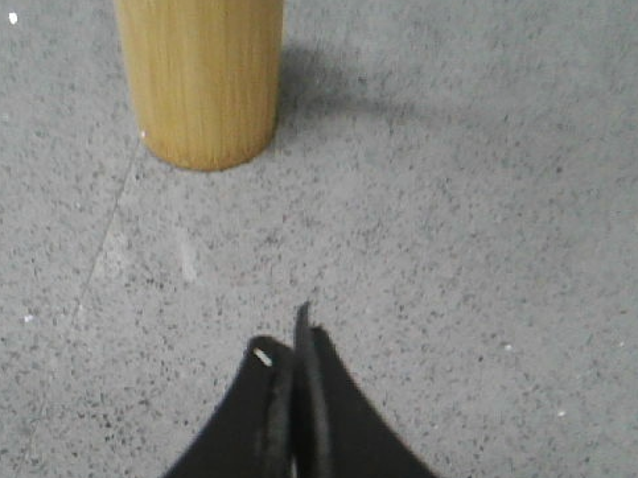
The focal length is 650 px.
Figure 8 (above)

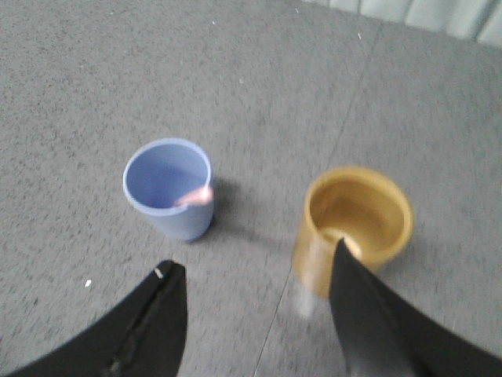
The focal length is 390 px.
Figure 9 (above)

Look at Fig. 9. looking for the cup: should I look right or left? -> right
